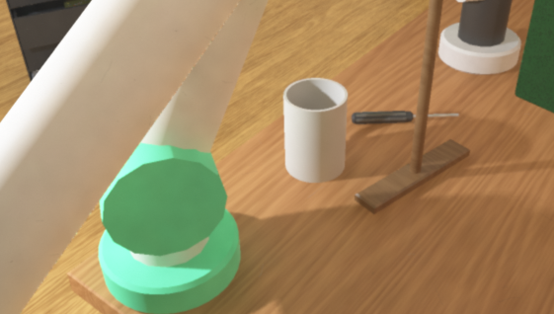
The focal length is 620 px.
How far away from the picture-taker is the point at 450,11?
1070mm

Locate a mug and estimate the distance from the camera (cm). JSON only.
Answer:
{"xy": [315, 129], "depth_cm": 66.9}

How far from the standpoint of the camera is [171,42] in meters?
0.39

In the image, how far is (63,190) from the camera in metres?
0.37

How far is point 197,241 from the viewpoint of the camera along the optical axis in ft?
1.77

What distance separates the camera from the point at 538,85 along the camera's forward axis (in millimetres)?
494

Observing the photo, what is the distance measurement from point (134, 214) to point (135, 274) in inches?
3.44

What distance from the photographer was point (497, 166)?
28.67 inches

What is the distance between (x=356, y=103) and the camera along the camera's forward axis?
0.85 meters

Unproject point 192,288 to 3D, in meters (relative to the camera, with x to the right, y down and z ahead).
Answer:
(-0.076, 0.117, 0.557)

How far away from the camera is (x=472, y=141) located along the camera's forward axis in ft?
2.52

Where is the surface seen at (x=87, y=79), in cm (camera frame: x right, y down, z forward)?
(-11.5, -4.7, 37.2)

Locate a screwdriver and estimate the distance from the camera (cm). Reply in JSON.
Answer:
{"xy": [389, 117], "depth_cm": 79.5}
